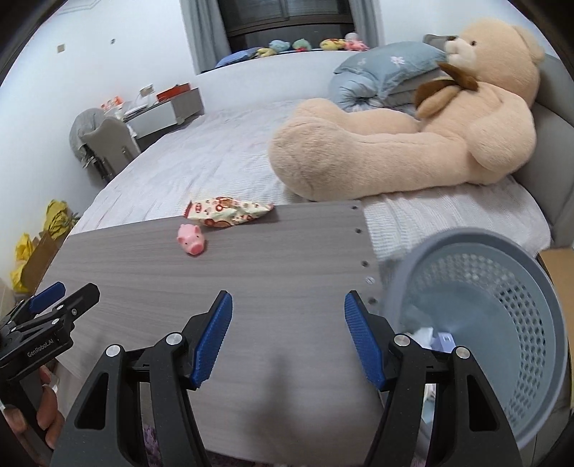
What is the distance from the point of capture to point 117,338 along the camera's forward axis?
0.643 feet

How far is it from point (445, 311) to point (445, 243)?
162mm

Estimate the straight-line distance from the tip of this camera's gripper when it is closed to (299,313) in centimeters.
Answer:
7.8

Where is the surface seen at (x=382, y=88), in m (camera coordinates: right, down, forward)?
(0.401, -0.665, 0.699)

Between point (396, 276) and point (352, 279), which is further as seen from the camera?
point (352, 279)

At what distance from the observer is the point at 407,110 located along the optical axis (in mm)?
789

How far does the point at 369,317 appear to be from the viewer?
90mm

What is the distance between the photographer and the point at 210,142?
35.94 inches

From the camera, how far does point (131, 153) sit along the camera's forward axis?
114.2 centimetres

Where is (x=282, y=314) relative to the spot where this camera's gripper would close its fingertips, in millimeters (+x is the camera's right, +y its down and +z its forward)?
(-7, 29, 74)

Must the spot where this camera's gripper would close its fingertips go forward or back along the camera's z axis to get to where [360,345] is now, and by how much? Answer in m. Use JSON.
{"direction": "back", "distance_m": 0.043}

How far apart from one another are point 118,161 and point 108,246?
1346mm

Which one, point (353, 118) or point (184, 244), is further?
point (353, 118)

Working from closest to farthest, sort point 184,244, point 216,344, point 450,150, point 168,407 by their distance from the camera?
point 168,407, point 216,344, point 184,244, point 450,150

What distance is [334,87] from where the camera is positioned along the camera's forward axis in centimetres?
90.8

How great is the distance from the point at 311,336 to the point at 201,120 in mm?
1687

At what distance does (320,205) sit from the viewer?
308mm

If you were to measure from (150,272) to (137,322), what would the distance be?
7.8 centimetres

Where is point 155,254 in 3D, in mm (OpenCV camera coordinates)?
(-199, 14, 289)

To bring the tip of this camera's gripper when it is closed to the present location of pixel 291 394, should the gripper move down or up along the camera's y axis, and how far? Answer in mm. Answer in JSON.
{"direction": "down", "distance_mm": 84}

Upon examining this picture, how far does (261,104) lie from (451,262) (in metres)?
1.636

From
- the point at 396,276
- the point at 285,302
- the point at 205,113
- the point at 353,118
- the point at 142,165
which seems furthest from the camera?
the point at 205,113

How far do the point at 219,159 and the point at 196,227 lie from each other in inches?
22.36

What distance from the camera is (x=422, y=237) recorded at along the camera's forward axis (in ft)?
1.258

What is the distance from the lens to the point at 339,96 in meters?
0.856

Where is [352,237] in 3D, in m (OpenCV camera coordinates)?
(0.077, -0.009, 0.257)

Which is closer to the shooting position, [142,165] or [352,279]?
[352,279]
